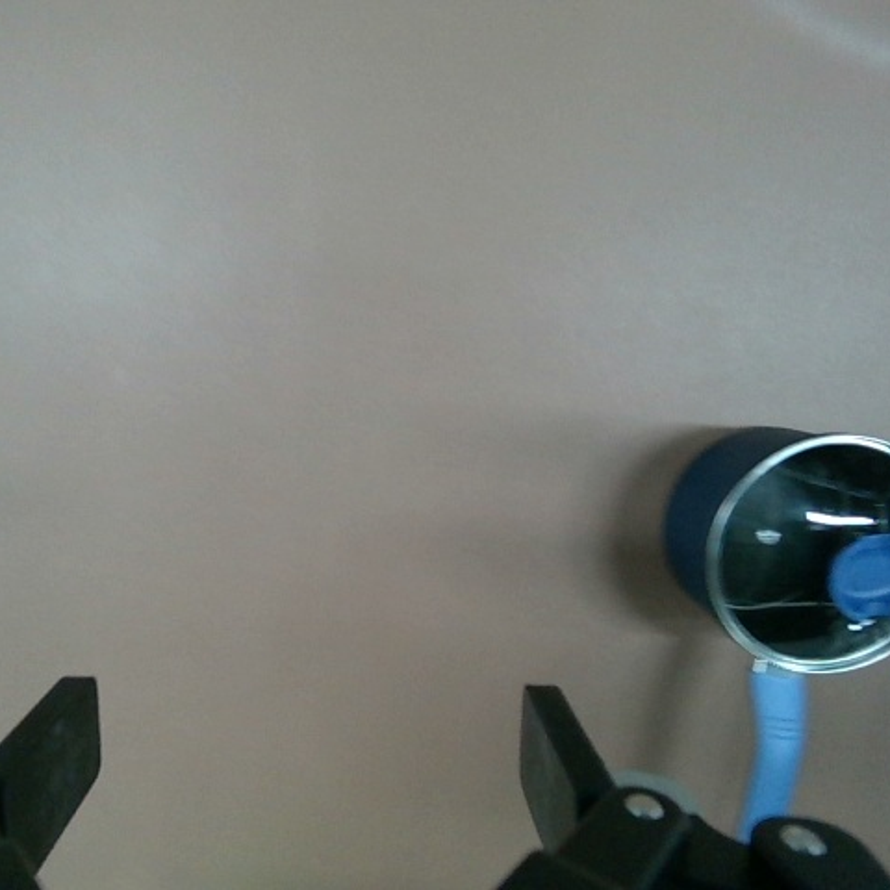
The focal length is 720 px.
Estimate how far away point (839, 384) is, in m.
0.561
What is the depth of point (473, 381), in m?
0.557
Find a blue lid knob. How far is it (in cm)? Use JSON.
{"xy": [879, 579], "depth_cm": 45.3}
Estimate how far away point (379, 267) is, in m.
0.543
